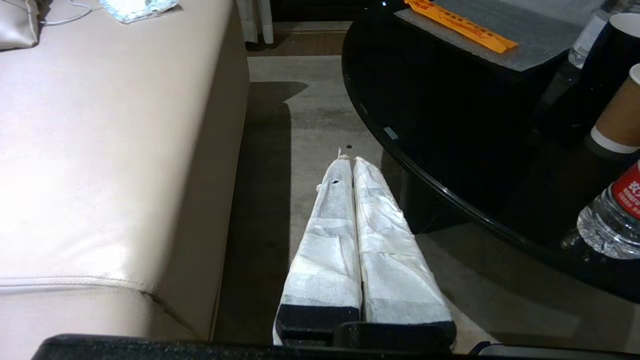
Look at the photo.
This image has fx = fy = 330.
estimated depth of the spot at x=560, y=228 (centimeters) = 35.5
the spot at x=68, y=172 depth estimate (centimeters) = 40.6
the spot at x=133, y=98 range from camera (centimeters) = 49.8
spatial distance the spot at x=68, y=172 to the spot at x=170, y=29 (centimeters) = 36.5
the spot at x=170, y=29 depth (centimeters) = 62.9
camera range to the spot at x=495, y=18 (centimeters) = 69.8
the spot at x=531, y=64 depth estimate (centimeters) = 57.0
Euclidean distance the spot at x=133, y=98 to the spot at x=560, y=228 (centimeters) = 60.0
